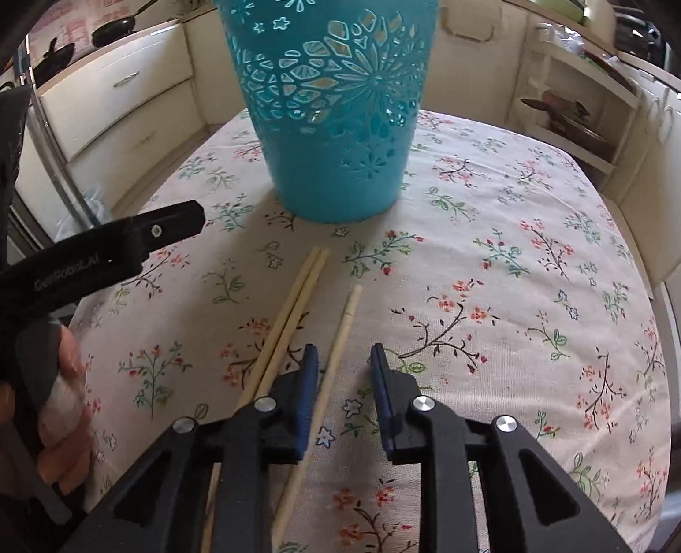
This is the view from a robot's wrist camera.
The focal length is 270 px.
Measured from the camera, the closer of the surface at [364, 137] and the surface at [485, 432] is the surface at [485, 432].
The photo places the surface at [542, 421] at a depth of 3.7 in.
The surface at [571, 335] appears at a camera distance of 4.7 in.
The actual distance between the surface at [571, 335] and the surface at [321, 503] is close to 6.7 in.
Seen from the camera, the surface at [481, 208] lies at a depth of 7.4 in.
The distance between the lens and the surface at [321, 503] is 3.3 in.
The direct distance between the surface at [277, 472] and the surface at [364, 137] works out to 6.6 in.
